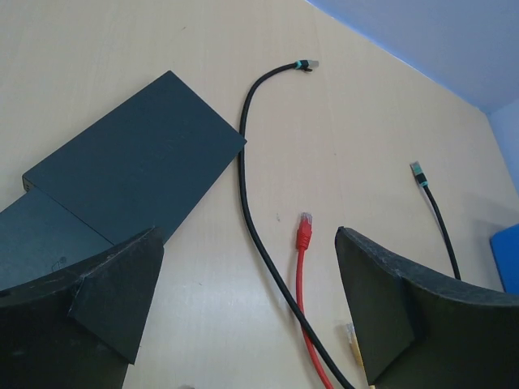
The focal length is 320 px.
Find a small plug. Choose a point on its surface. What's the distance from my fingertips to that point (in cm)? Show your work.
Where the fingertips would meet: pixel (249, 233), depth ≈ 14.9 cm
Small plug: pixel (420, 178), depth ≈ 50.3 cm
Ahead = object depth - fingertip depth = 50.3 - 14.9 = 35.4 cm
Right of the fingertips ≈ 25.9 cm
Down from the fingertips ≈ -4.9 cm
Total distance = sqrt(ahead^2 + right^2 + down^2) = sqrt(35.4^2 + 25.9^2 + (-4.9)^2) = 44.1 cm
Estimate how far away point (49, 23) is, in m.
0.273
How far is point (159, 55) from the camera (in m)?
0.325
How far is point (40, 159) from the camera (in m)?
0.230
